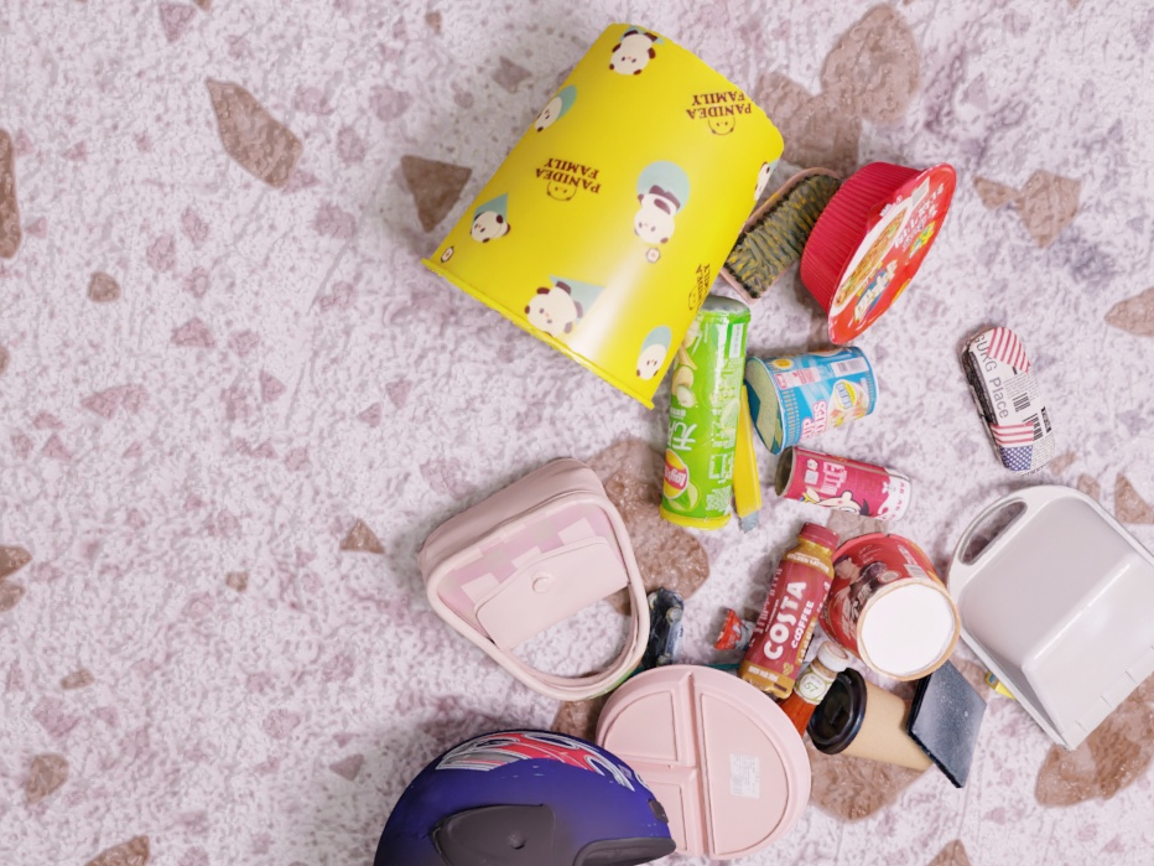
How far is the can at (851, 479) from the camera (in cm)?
115.3
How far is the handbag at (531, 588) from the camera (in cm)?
111.2
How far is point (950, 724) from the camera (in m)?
1.204
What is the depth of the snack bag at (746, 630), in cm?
118.7
